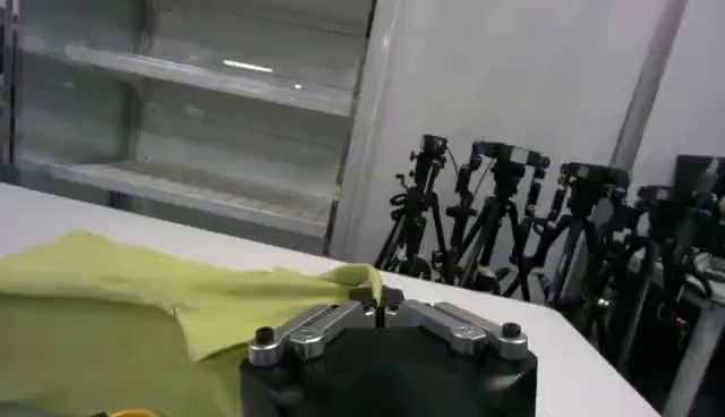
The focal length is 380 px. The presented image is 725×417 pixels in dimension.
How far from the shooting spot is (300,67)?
1461 mm

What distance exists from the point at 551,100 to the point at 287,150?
1.14 metres

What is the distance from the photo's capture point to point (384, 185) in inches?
65.50

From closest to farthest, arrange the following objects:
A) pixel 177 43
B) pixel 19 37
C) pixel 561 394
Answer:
pixel 561 394 < pixel 19 37 < pixel 177 43

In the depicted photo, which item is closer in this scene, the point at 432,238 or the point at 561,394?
the point at 561,394

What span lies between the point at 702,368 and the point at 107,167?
80.43 inches

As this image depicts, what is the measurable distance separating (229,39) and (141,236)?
1135mm

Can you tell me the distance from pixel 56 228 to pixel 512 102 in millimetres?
1596

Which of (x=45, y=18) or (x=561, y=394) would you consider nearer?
(x=561, y=394)

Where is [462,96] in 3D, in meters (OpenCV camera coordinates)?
(0.410, -0.508, 1.607)

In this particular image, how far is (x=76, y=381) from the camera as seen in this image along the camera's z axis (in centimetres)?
24.8

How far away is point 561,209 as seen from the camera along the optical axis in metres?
1.39

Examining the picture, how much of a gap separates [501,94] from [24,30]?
1.62m

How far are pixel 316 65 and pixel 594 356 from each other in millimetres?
1328

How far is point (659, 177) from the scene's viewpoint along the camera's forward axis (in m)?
1.62

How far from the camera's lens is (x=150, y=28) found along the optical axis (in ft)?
4.76

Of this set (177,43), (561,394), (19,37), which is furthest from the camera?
(177,43)

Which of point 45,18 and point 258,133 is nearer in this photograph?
point 45,18

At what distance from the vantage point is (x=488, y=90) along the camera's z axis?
1.60 meters

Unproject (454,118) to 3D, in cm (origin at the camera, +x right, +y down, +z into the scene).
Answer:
(38.0, -42.0, 162.4)

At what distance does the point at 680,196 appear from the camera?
1157 millimetres

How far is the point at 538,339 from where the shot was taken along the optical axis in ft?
1.71

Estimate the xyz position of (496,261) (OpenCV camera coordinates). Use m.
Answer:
(0.535, 0.188, 1.547)
